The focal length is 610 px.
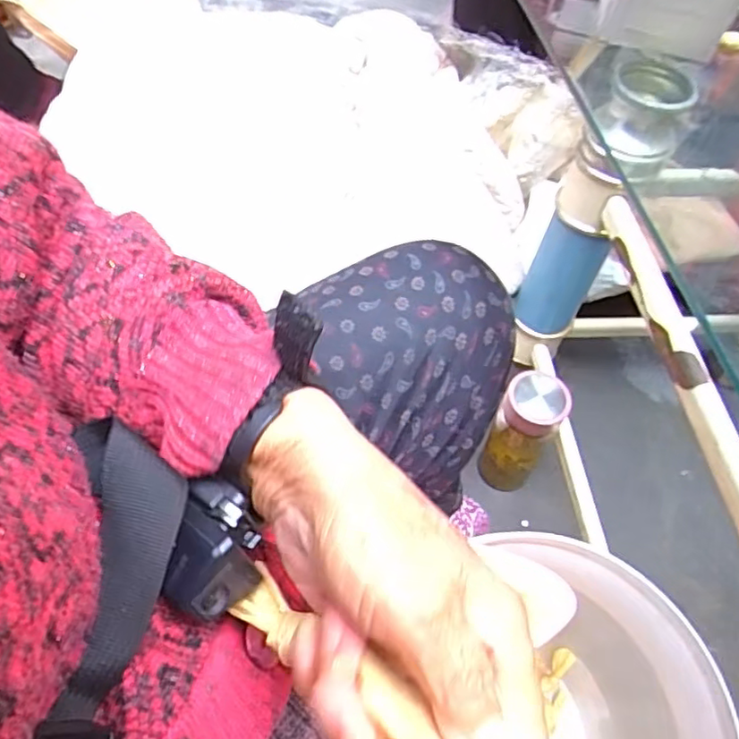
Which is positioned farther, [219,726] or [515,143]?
[515,143]

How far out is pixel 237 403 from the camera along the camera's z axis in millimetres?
223

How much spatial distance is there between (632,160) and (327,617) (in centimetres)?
51.3

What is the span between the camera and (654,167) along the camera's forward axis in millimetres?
581

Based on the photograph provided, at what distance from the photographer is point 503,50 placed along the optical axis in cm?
84.8

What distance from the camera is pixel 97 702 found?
0.202 metres

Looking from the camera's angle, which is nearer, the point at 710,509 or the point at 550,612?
the point at 550,612

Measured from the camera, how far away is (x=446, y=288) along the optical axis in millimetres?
368

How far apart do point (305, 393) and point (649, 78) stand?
20.14 inches

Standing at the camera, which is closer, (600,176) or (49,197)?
(49,197)

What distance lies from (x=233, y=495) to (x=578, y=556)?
1.180ft

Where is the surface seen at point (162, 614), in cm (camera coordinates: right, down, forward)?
(-8.0, 9.4, 23.3)

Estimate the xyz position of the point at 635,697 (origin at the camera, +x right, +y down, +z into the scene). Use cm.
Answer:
(23.8, 29.3, 54.2)

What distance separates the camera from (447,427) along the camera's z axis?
1.284 ft

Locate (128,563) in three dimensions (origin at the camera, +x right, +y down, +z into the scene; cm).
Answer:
(-8.3, 6.7, 20.9)

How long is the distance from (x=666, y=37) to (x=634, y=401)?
1.703 feet

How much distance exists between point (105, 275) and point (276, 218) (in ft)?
2.940

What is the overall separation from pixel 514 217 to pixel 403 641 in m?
0.753

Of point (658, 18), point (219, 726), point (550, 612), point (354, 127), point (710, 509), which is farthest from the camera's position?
point (354, 127)

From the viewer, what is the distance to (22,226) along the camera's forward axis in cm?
23.0

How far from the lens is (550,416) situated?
659 mm

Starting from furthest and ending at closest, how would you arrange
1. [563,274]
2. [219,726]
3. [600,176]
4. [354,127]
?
[354,127] → [563,274] → [600,176] → [219,726]

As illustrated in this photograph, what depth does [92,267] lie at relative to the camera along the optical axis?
251 mm
